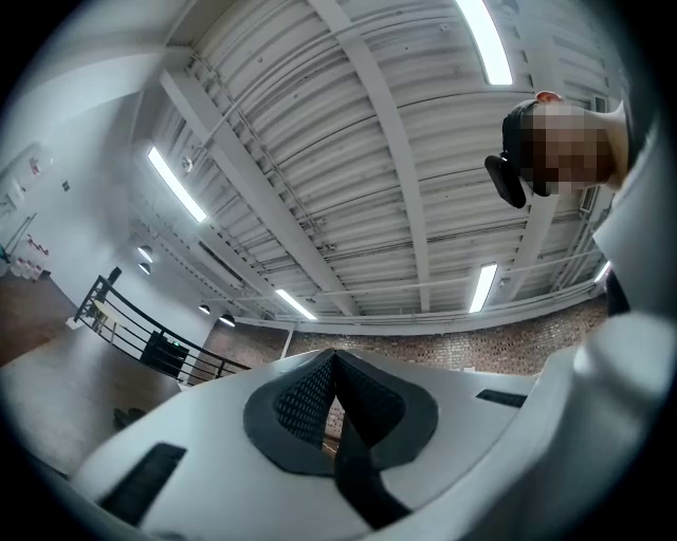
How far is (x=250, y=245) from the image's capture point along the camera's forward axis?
2941 mm

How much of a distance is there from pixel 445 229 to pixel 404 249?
25.43 inches

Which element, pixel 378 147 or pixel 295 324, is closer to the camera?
pixel 378 147

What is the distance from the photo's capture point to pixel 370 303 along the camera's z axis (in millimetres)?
3671

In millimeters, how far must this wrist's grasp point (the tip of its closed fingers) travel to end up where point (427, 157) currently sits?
1887

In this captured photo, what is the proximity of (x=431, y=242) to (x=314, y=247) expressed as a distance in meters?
1.775

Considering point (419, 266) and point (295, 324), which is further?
point (295, 324)

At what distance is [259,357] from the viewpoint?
4.353m

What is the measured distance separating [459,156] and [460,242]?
118.4 cm

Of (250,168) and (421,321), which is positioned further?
(421,321)

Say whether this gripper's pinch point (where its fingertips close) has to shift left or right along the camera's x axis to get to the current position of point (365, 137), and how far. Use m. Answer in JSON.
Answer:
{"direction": "right", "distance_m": 0.292}

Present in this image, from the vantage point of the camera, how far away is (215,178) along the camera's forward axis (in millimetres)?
1881

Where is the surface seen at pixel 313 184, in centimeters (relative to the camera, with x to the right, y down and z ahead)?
(-25.3, -97.8, 179.1)

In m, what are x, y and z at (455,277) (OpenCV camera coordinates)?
(2.127, 0.213, 2.417)

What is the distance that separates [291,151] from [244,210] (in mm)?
1269

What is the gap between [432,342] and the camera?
2817 mm

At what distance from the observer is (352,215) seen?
6.616 ft

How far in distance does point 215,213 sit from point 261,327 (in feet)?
14.001

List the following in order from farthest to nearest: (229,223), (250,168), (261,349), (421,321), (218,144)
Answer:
1. (261,349)
2. (421,321)
3. (229,223)
4. (250,168)
5. (218,144)

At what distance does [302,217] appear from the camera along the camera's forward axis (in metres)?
2.206

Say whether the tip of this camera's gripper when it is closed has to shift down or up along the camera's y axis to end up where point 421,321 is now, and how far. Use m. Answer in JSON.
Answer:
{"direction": "down", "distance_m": 1.150}

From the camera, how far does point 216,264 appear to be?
315.4 centimetres

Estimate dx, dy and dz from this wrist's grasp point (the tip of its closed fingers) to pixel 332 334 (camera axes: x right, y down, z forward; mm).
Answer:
(-62, 1772, 3889)

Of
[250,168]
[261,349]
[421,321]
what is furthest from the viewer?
[261,349]

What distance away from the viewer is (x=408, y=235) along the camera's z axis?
2050 mm

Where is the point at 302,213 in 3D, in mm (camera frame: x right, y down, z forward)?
(-459, -725, 2160)

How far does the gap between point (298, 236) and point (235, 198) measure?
1.178m
